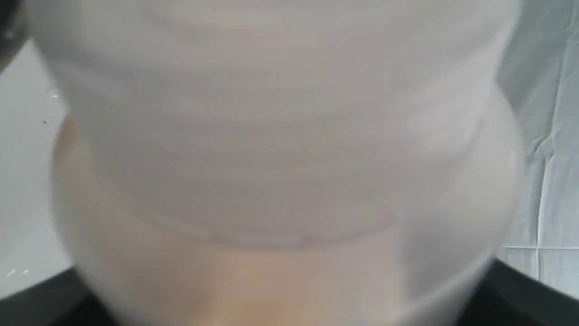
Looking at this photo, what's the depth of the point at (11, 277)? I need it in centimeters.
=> Depth: 20.5 centimeters.
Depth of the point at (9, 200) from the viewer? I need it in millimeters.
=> Depth: 206 millimeters.
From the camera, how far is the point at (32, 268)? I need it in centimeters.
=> The camera is 21.6 centimeters from the point at (32, 268).
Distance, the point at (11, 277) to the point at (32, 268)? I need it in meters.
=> Around 0.012 meters, point to point.
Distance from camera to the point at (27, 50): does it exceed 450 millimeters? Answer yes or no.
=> No
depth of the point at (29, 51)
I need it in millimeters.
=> Close to 217 millimeters.
